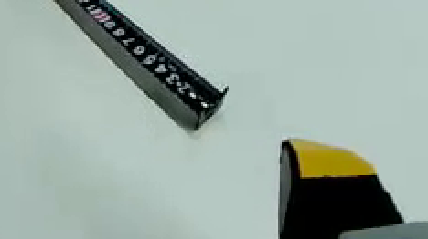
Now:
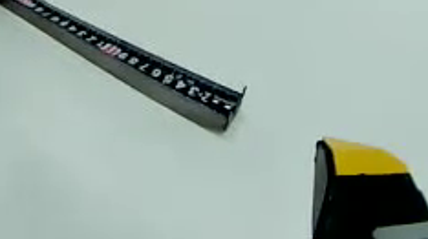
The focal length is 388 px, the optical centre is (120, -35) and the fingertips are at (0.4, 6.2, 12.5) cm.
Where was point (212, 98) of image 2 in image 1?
[190, 92]
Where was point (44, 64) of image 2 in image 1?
[34, 20]
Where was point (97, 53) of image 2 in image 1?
[86, 17]
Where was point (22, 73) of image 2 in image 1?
[12, 26]
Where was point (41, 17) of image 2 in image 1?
out of view
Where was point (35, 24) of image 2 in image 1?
out of view
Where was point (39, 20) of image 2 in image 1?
out of view
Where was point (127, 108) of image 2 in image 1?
[105, 83]
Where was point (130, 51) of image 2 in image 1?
[118, 21]
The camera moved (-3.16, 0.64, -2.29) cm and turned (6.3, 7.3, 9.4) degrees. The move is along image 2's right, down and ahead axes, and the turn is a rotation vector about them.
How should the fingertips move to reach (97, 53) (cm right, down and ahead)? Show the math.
In image 1: (86, 17)
Lens distortion: small
Corrected for the turn = (86, 17) rotated by (-6.3, -7.3, -9.4) degrees = (47, 72)
Disparity in x = 47 - 97 = -50 px
Pixels from centre = 47 - 120 = -73 px
Depth = (focal length * move right - pixels from centre * move ahead) / disparity = (388 * (-3.16) - (-73) * (-2.29)) / (-50) = (-1226.08 - 167.17) / (-50) = -1393.25 / (-50) = 27.9 cm
Right of the camera ~ -1.7 cm
Down from the camera ~ 6.5 cm
From the fingertips = (right, down, depth) - fingertips = (-1.7, 6.5, 27.9) - (0.4, 6.2, 12.5) = (-2.1, 0.3, 15.4) cm
If I closed now, would that point be between the fingertips? no
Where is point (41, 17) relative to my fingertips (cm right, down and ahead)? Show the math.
In image 1: out of view, so can't triangulate
Estimated depth ~ 31.1 cm
Right of the camera ~ -6.5 cm
Down from the camera ~ 4.3 cm
From the fingertips = (right, down, depth) - fingertips = (-6.5, 4.3, 31.1) - (0.4, 6.2, 12.5) = (-6.9, -1.9, 18.6) cm
If I closed now, would that point be between the fingertips? no
